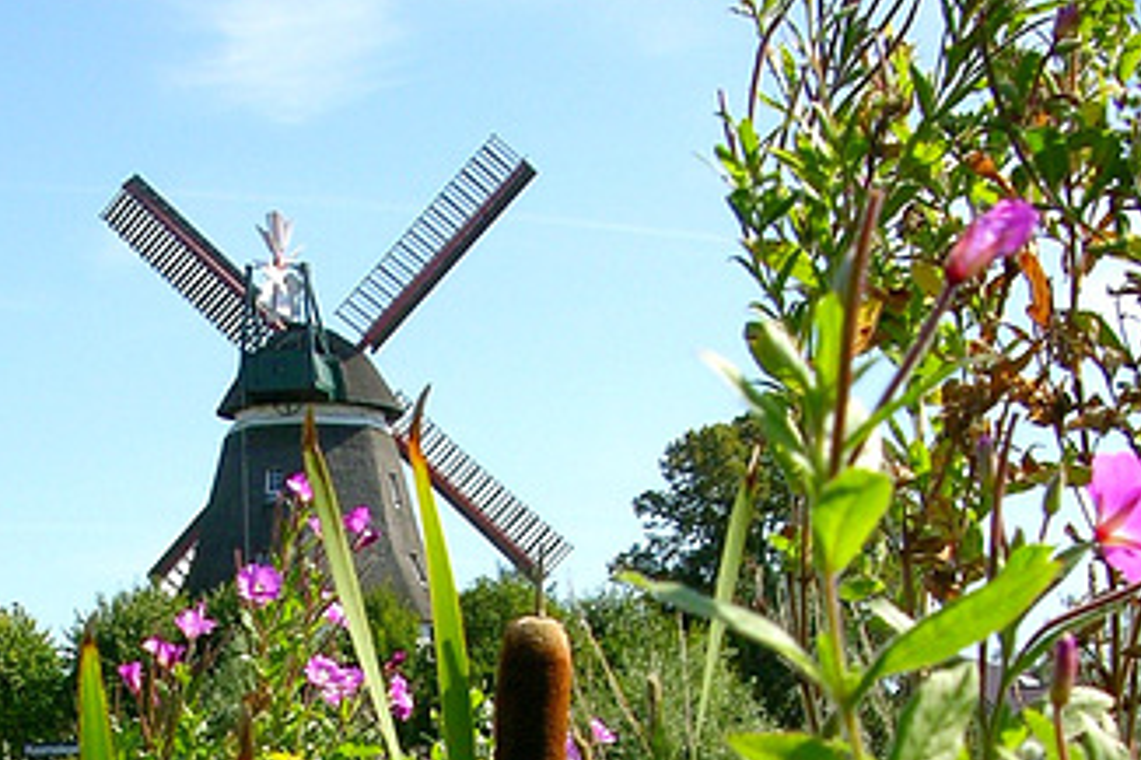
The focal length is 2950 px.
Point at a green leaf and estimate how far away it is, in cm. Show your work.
Pixel: (971, 614)
Edges: (862, 688), (1058, 562)
Apparent span = sqrt((1058 - 862)^2 + (688 - 562)^2) = 233 px
Actual span: about 9.1 cm
Distance from the camera = focal length * actual span / apparent span = 2950 * 9.1 / 233 = 115.2 cm
